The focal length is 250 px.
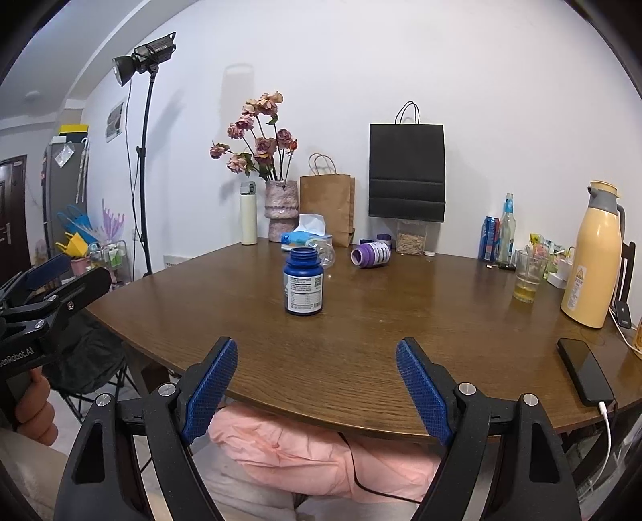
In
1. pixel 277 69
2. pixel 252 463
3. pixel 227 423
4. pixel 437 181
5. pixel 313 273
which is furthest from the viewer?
pixel 277 69

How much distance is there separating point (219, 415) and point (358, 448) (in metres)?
0.19

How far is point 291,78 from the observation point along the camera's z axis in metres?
0.81

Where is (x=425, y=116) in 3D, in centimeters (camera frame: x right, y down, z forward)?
(39.4, -56.9, 71.1)

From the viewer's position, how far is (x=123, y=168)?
129.3cm

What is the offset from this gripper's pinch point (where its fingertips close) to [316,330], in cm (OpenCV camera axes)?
(-0.2, 4.7, 21.1)

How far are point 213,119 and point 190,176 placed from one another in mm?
328

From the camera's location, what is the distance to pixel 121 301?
1.256 feet

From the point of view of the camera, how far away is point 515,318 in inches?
13.76

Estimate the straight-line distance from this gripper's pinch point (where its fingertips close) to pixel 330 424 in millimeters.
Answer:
114

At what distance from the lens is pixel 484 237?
745 millimetres

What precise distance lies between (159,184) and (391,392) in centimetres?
156.2

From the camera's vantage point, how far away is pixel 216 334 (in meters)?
0.32

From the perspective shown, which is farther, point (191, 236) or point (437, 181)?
point (191, 236)

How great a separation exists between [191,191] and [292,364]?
3.950 feet

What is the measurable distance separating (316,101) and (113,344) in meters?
1.32

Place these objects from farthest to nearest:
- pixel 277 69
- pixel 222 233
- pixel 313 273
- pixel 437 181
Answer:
pixel 222 233, pixel 277 69, pixel 437 181, pixel 313 273

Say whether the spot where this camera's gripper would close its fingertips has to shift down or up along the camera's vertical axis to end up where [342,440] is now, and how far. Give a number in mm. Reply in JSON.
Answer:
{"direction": "down", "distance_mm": 155}

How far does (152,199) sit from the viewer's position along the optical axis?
1.25 metres

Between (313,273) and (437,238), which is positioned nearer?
(313,273)

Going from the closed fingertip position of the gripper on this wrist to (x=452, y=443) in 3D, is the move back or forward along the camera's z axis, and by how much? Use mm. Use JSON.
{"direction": "back", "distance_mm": 80}

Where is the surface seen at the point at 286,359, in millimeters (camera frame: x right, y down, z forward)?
(-36, 103, 276)

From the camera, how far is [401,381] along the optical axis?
0.23m

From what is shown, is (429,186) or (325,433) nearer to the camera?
(325,433)

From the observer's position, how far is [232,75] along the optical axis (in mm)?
879

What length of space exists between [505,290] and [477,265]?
0.782ft

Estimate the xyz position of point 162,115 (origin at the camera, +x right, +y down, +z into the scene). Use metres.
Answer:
(-0.958, -0.968, 1.068)
